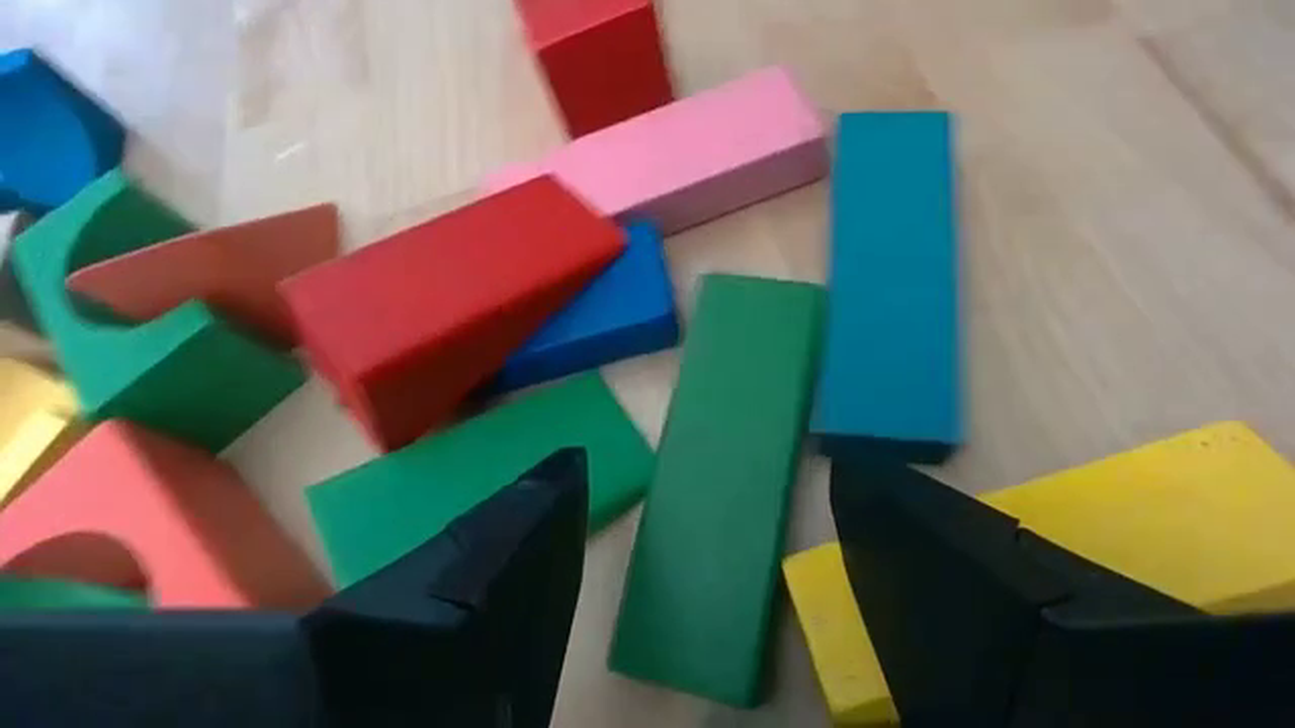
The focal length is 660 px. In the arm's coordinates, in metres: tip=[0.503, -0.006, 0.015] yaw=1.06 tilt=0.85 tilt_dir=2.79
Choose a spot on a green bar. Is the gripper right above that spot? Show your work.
Green bar: at (721, 484)
Spot straight below the gripper: (714, 488)
Offset right in the picture ≈ 0.000 m
Offset up in the picture ≈ 0.001 m
Picture right, in the arm's axes = (cos(yaw), sin(yaw)) = (cos(1.06), sin(1.06)) = (0.489, 0.872)
Picture up, in the arm's axes = (-sin(yaw), cos(yaw)) = (-0.872, 0.489)
Move = offset right * picture right + offset up * picture up = 0.000 * (0.489, 0.872) + 0.001 * (-0.872, 0.489) = (-0.001, 0.000) m
Goal = tip + move = (0.503, -0.006) + (-0.001, 0.000) = (0.502, -0.006) m
Length of the move = sqrt((-0.001)^2 + 0.000^2) = 0.001 m
Lined up (within 0.02 m)? 0.001 < 0.02, so yes
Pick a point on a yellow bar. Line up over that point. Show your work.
Yellow bar: at (1136, 526)
Spot straight below the gripper: (714, 488)
Offset right in the picture ≈ 0.062 m
Offset up in the picture ≈ -0.009 m
Picture right, in the arm's axes = (cos(yaw), sin(yaw)) = (cos(1.06), sin(1.06)) = (0.489, 0.872)
Picture up, in the arm's axes = (-sin(yaw), cos(yaw)) = (-0.872, 0.489)
Move = offset right * picture right + offset up * picture up = 0.062 * (0.489, 0.872) + (-0.009) * (-0.872, 0.489) = (0.038, 0.050) m
Goal = tip + move = (0.503, -0.006) + (0.038, 0.050) = (0.541, 0.044) m
Length of the move = sqrt(0.038^2 + 0.050^2) = 0.063 m
Already lined up (within 0.02 m)? 0.063 >= 0.02, so no
